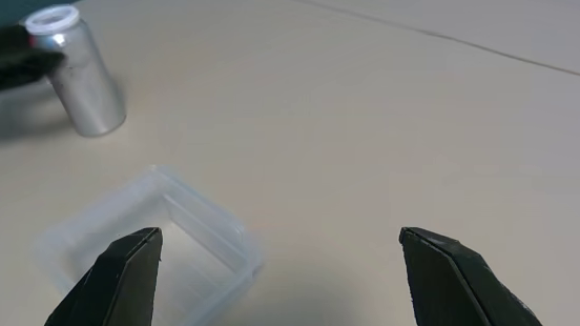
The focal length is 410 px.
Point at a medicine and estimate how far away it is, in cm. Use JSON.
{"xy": [68, 28], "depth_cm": 35.3}
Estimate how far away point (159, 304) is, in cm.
27.3
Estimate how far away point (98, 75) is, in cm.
39.1
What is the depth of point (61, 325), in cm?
8.1
